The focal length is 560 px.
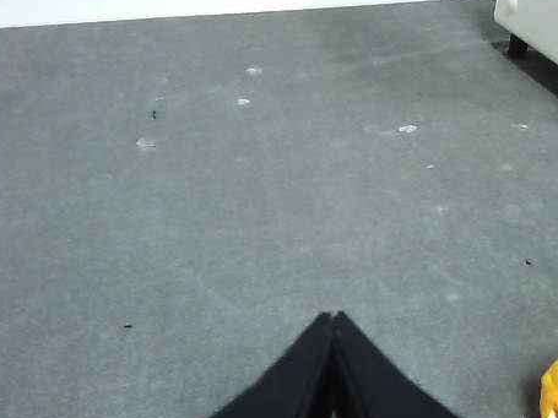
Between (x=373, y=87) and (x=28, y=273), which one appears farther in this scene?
(x=373, y=87)

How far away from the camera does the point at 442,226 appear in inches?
13.32

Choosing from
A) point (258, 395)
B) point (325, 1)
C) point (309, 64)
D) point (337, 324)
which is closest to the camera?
point (258, 395)

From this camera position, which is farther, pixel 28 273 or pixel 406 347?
pixel 28 273

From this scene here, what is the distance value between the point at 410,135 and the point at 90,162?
24.2 centimetres

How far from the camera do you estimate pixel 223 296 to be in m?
0.30

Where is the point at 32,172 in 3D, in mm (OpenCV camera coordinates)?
(-173, -26, 415)

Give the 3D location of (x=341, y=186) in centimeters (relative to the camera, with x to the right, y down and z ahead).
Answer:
(4.3, -1.5, 38.1)

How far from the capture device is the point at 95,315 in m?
0.30

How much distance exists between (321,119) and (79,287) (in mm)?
239

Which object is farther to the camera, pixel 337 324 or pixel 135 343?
pixel 135 343

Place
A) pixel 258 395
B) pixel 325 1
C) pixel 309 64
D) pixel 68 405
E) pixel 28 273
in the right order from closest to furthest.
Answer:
1. pixel 258 395
2. pixel 68 405
3. pixel 28 273
4. pixel 309 64
5. pixel 325 1

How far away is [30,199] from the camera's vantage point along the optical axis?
0.39 m

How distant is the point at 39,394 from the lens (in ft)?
0.85

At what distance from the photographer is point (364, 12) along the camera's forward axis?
698 mm

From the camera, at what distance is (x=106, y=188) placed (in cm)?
39.4

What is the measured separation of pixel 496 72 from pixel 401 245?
29.0 centimetres

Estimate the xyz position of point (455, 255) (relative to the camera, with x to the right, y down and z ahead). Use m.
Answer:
(0.103, 0.027, 0.316)

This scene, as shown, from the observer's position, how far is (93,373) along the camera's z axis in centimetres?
26.6

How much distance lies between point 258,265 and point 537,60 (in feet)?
1.31

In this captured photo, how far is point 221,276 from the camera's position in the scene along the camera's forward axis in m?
0.31

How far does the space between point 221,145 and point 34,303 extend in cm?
18.3

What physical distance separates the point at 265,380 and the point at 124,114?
42.6 centimetres
